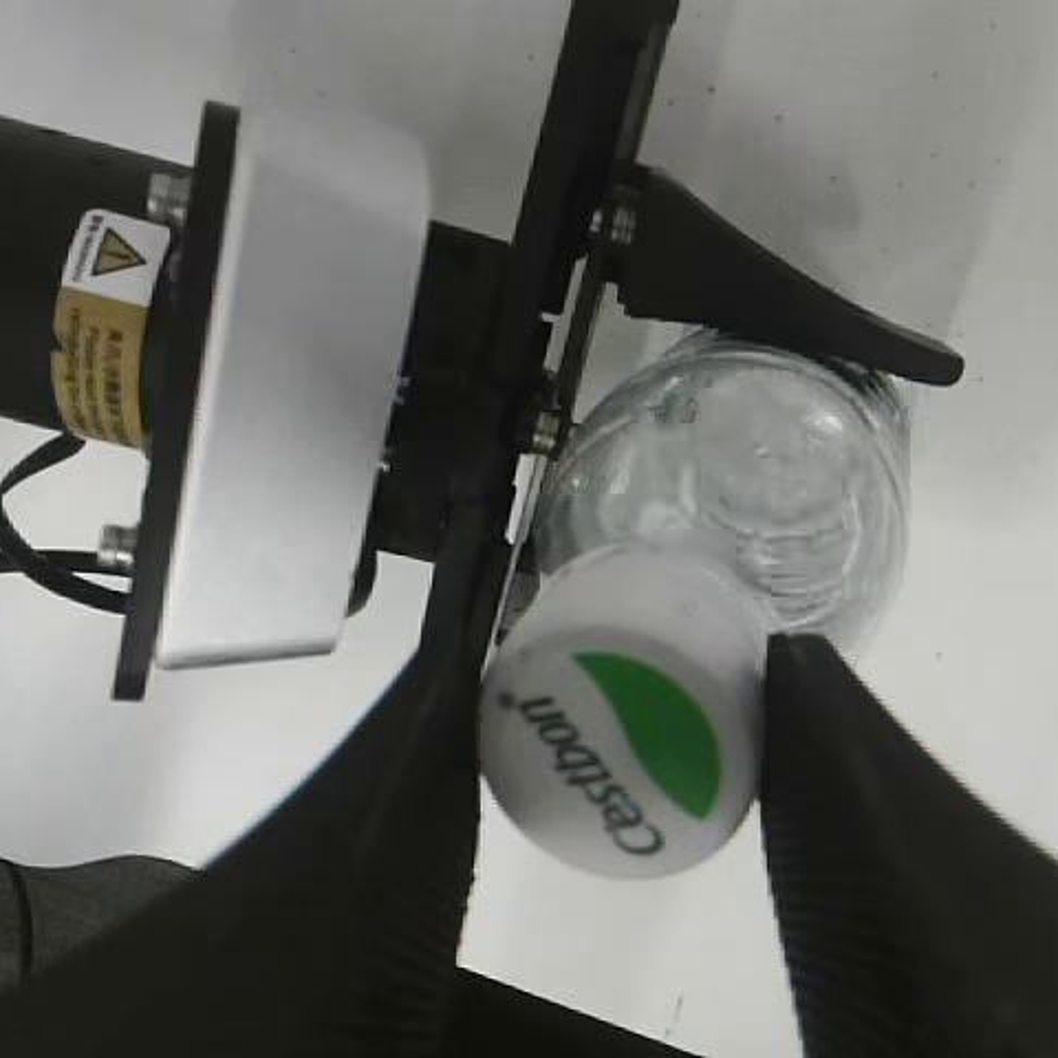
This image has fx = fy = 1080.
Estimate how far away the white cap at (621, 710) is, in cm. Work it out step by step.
Physical span ≈ 3.6 cm
Edge pixels: (608, 875), (634, 550)
Apparent span = √((634 − 608)² + (875 − 550)²) = 326 px
Depth = focal length × physical span / apparent span = 1080 × 3.6 / 326 = 11.9 cm
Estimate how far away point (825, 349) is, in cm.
20.5
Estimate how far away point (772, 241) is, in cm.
26.7
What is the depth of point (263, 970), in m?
0.063
